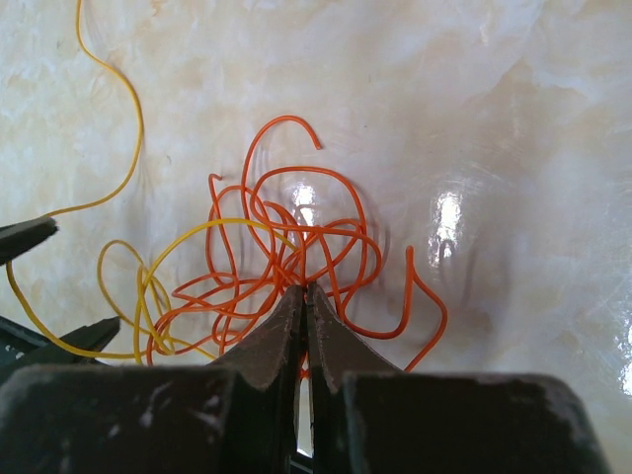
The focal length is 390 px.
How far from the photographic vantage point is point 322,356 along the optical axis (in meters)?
0.08

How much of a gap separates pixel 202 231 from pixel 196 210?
11mm

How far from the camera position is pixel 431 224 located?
13.7cm

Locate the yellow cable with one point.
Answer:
[141, 133]

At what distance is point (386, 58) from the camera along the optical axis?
0.14 m

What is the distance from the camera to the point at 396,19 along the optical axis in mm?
140

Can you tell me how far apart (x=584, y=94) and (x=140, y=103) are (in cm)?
20.3

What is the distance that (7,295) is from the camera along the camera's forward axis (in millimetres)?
294

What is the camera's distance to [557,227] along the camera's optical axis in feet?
0.39

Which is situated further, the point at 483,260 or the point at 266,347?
the point at 483,260

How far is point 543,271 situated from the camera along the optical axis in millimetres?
121

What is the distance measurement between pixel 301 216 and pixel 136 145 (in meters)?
0.11

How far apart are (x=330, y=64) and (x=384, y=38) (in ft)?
0.08

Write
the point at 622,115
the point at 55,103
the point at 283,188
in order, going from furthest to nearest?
the point at 55,103 > the point at 283,188 > the point at 622,115

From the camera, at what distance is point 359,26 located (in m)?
0.15

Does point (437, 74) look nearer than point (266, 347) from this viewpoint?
No

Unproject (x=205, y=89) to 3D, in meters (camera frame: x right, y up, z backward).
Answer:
(-0.053, 0.073, -0.186)

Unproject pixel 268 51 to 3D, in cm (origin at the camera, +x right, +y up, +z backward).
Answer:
(-2.1, 8.2, -16.8)
